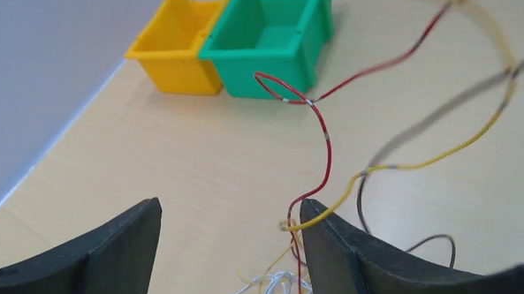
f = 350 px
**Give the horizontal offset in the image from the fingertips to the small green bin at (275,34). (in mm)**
53 mm to the right or so.

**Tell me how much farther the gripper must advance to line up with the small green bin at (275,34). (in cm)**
Something like 38.3 cm.

